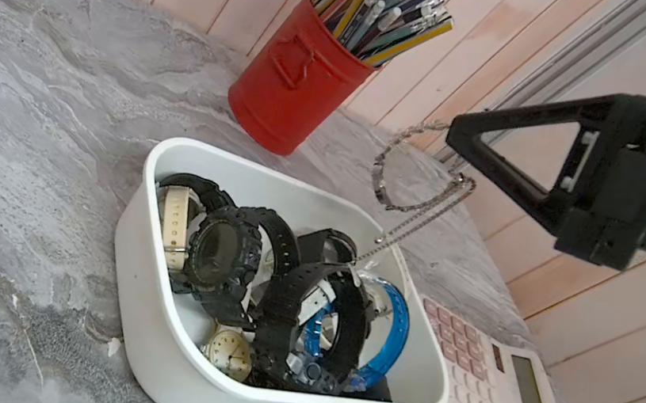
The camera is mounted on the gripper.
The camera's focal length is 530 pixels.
Input: At what distance from the camera does the box at pixel x=139, y=269 appear?
Output: 0.278 m
Input: Which is closer to where the photo was taken from, the surface at x=464, y=359 or the surface at x=74, y=118?
Output: The surface at x=74, y=118
Input: Depth reading at the pink calculator at pixel x=501, y=382?
Output: 0.557 m
Input: Could you estimate how far the surface at x=66, y=202 is from the camera?
Output: 0.312 m
Input: Say how far the pink calculator at pixel x=501, y=382 is from the box at pixel x=139, y=269.
Output: 0.402 m
Input: The surface at x=323, y=293 — depth?
Output: 0.338 m
